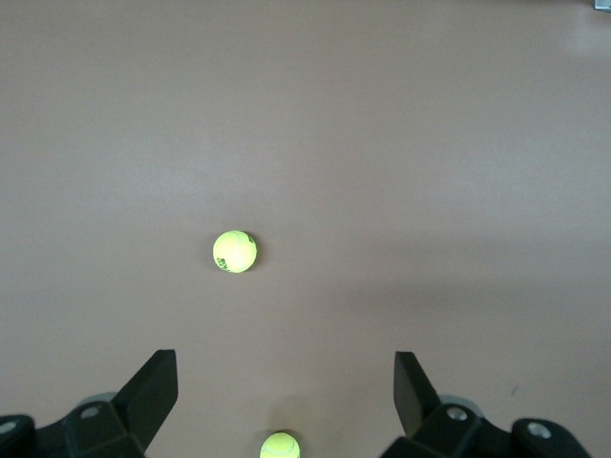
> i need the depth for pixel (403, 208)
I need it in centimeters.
62.2cm
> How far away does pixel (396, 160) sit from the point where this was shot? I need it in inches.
24.3in
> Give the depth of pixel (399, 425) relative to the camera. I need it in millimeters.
652mm
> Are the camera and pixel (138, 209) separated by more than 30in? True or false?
False
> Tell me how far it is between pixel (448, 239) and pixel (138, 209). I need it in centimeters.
52.4cm
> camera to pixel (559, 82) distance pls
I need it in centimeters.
60.9cm
